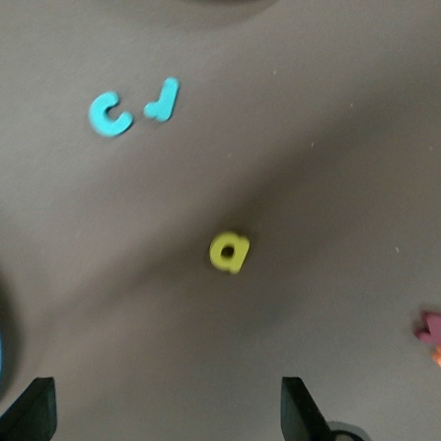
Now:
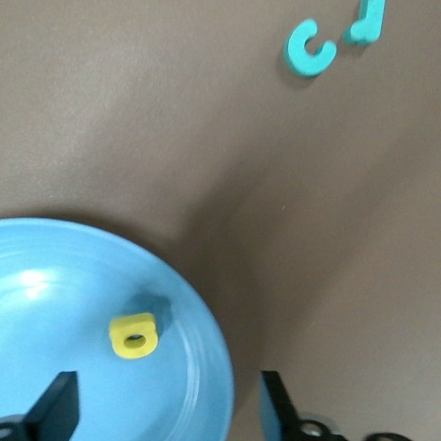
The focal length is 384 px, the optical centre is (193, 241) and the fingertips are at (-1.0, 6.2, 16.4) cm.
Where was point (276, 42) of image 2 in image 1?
[81, 105]
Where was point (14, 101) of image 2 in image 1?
out of view
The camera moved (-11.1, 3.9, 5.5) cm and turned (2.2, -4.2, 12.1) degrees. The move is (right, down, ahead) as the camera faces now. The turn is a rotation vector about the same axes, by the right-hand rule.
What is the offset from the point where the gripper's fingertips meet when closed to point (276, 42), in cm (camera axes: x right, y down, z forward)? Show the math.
Match in image 1: (81, 105)
Lens distortion: small
Corrected for the turn = (81, 105) rotated by (-2.2, 4.2, -12.1) degrees = (88, 146)
Parallax in x = 88 − 276 = -188 px
Pixels from centre = 88 − 193 = -105 px
Depth = (focal length × move right − pixels from centre × move ahead) ÷ parallax = (384 × (-11.1) − (-105) × 5.5) ÷ (-188) = (-4262.4 − (-577.5)) ÷ (-188) = -3684.9 ÷ (-188) = 19.6 cm
Right of the camera ≈ 4.3 cm
Down from the camera ≈ -10.3 cm
Offset = (right, down, depth) − fingertips = (4.3, -10.3, 19.6) − (-1.0, 6.2, 16.4) = (5.3, -16.5, 3.2) cm
Between the fingers? no
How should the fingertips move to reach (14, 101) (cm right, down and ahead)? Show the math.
Match in image 1: out of view, so can't triangulate
Estimated depth ≈ 18.7 cm
Right of the camera = (x − centre x) × depth ÷ focal length = (14 − 193) × 18.7 ÷ 384 = -8.7 cm
Down from the camera = (y − centre y) × depth ÷ focal length = (101 − 241) × 18.7 ÷ 384 = -6.8 cm
Offset = (right, down, depth) − fingertips = (-8.7, -6.8, 18.7) − (-1.0, 6.2, 16.4) = (-7.7, -13.0, 2.3) cm
Between the fingers? no
